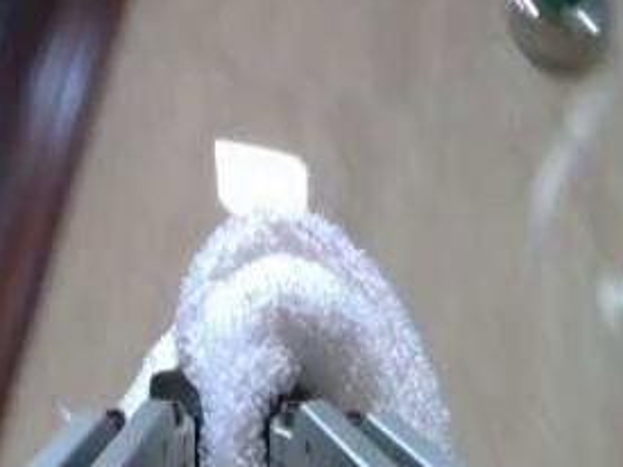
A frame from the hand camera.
- the point at (x=82, y=19) distance to camera (millimetres): 674
- Distance (the point at (x=515, y=26), the point at (x=465, y=295)) (millimetres): 225
- distance camera to the point at (x=515, y=26) (millimetres): 717
- range to the point at (x=100, y=363) (millimetres): 554
- Euclidean distance the point at (x=578, y=125) to the point at (x=347, y=121) (millimetres): 199
- depth at the point at (x=347, y=121) (millimetres): 666
- the point at (x=465, y=295) depth (millimetres): 605
